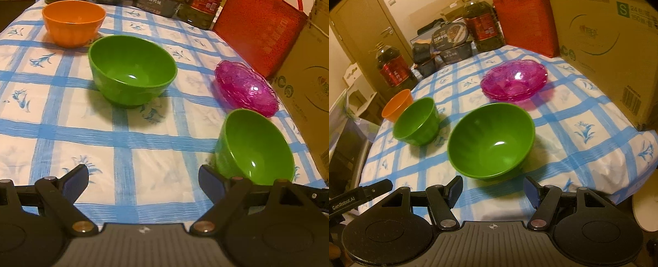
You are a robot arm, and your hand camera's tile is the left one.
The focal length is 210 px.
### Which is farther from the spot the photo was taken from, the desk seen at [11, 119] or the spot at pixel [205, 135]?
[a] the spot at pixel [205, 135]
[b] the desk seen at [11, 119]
a

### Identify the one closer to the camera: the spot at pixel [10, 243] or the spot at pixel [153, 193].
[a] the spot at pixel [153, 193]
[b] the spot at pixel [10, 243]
b

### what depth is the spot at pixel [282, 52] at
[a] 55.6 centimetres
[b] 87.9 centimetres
a

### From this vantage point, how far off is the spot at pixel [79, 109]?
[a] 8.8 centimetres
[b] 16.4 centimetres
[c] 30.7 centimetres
c

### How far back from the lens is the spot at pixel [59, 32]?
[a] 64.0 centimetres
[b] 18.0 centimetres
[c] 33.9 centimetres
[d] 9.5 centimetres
c

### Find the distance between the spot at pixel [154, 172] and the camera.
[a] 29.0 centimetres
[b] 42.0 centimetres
a

